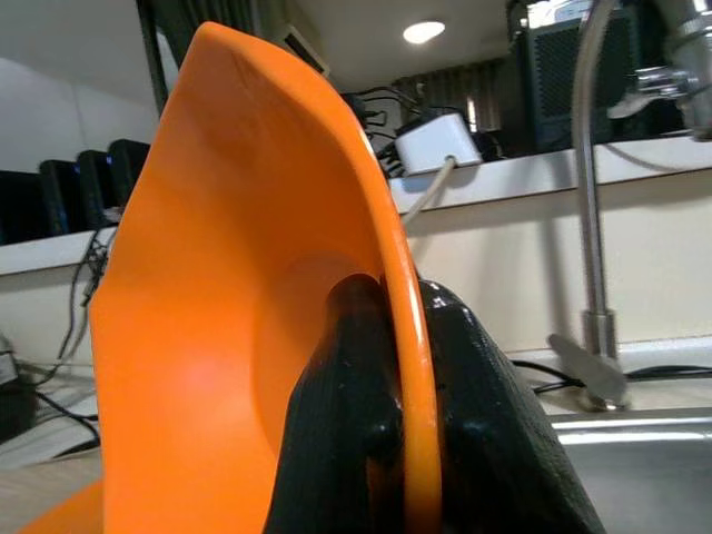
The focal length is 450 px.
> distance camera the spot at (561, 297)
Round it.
As far as I can tell, the spot at (561, 297) is 18 inches from the camera.
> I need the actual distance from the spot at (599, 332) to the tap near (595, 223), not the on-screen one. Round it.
The direct distance between the spot at (599, 332) and the tap near (595, 223) works out to 4 inches.
